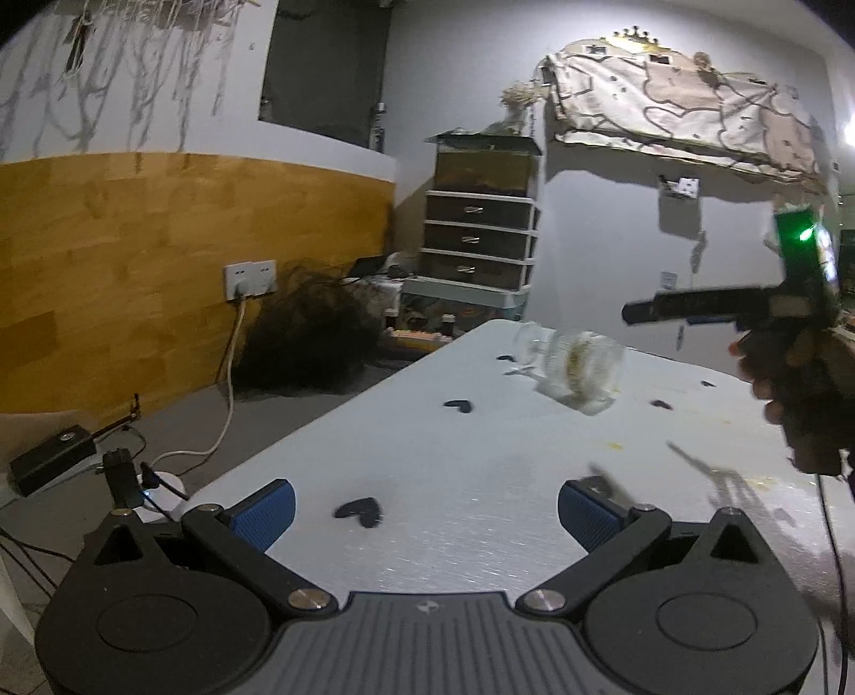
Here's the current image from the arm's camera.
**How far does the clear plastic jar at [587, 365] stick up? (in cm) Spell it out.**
Seven centimetres.

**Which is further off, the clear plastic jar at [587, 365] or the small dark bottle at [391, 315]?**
The small dark bottle.

